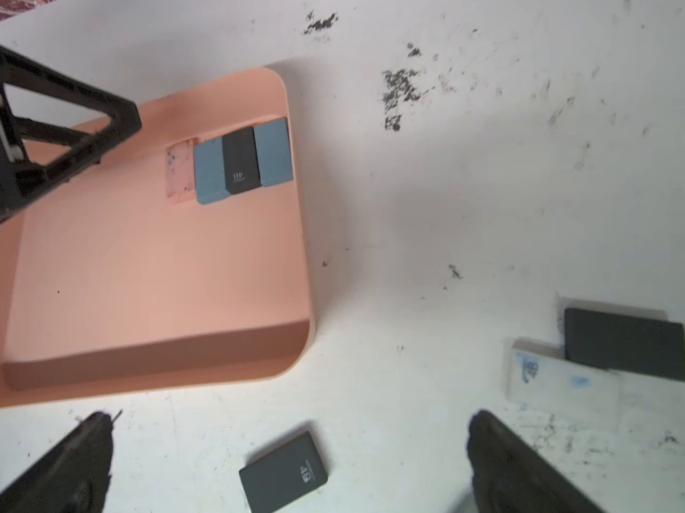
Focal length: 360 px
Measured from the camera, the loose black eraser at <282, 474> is 198 millimeters away.
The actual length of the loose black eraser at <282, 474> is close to 47 millimeters.
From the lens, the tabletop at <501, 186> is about 218 millimeters away.
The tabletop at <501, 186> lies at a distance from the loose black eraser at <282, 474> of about 201 millimeters.
